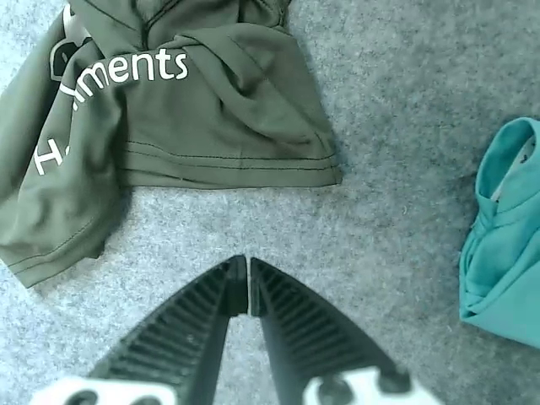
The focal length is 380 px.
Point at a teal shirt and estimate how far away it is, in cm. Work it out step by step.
Location: (499, 263)
Opposite edges: (499, 130), (499, 335)
Span in the image = 335 − 130 = 205 px
Real span ≈ 12.5 cm
Distance from the camera = focal length × real span ÷ span in the image = 380 × 12.5 ÷ 205 = 23.2 cm
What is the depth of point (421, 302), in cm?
24.7
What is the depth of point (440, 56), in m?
0.23
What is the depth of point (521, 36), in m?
0.23
